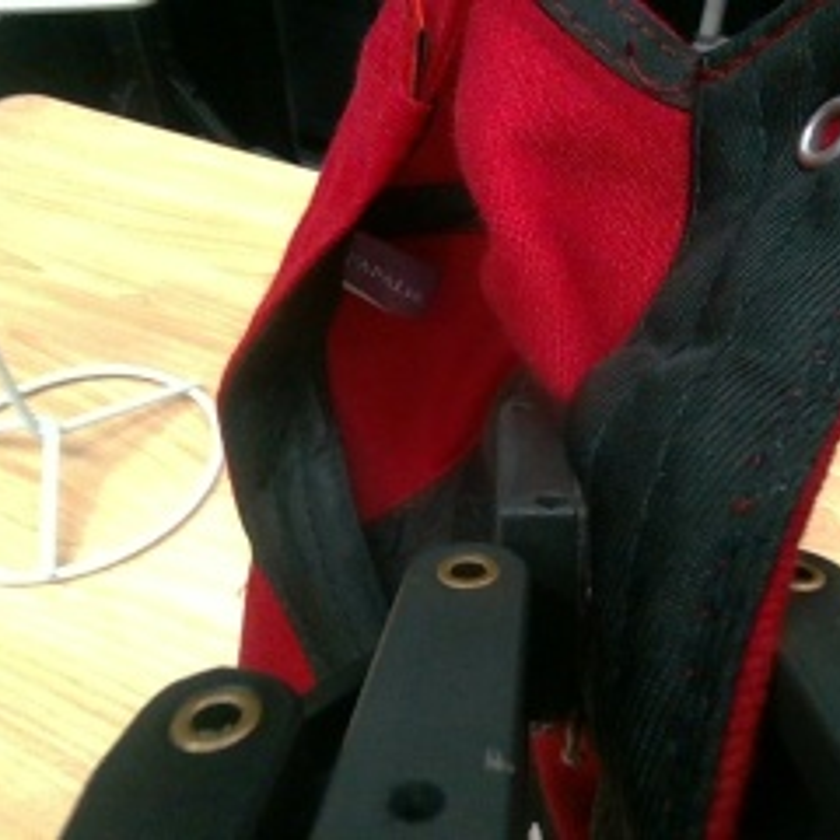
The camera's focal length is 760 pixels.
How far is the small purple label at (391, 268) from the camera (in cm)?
15.2
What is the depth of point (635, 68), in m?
0.095
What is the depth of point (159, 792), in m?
0.050
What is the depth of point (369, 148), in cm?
12.4
